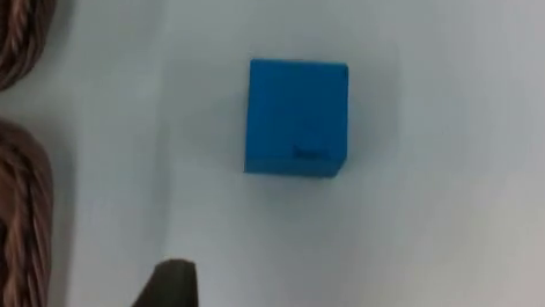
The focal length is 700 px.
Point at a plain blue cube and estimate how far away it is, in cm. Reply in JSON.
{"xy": [296, 108], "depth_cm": 34.5}
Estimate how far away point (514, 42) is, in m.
0.40
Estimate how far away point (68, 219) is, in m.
0.38
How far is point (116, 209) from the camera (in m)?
0.38
